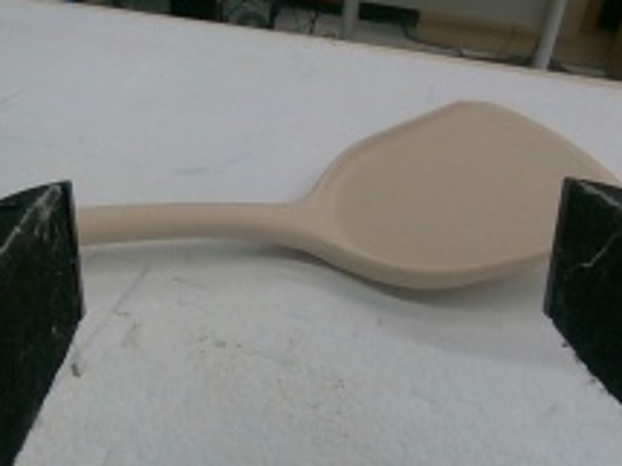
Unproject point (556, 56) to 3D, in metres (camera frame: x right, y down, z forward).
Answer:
(0.867, -0.631, 2.291)

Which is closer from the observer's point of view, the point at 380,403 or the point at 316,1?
the point at 380,403

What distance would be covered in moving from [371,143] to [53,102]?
0.538 ft

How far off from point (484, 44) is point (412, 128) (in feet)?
7.636

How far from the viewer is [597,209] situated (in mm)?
91

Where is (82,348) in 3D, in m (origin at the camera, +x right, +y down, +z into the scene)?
(-0.064, 0.032, 0.171)

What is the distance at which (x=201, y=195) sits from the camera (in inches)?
9.55

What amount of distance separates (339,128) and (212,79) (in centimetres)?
8.7

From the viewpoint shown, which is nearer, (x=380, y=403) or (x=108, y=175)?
(x=380, y=403)

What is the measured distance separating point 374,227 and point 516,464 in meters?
0.086

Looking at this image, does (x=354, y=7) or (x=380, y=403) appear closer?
(x=380, y=403)

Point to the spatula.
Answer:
(444, 209)

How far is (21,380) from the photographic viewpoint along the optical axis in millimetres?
76

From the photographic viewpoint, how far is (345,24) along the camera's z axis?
2009mm

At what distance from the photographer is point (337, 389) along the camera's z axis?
17.1 cm

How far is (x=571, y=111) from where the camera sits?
1.140 ft

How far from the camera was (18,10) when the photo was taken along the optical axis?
1.416 ft

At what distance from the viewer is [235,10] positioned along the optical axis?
68.00 inches
